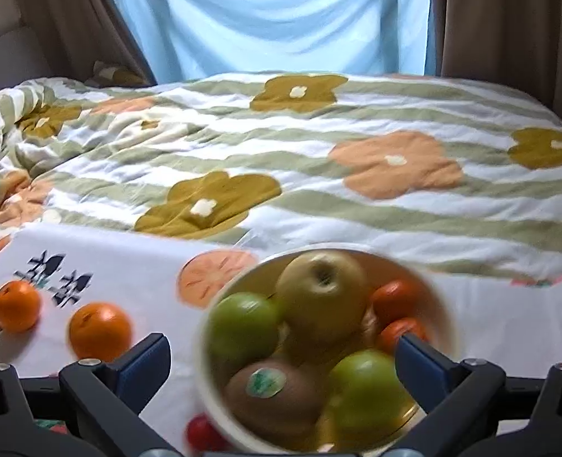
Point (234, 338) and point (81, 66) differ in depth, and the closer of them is point (234, 338).
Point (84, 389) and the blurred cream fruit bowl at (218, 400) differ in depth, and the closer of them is point (84, 389).
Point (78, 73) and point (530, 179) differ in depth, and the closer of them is point (530, 179).
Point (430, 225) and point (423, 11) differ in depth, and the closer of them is point (430, 225).
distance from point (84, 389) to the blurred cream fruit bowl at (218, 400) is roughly 0.21 metres
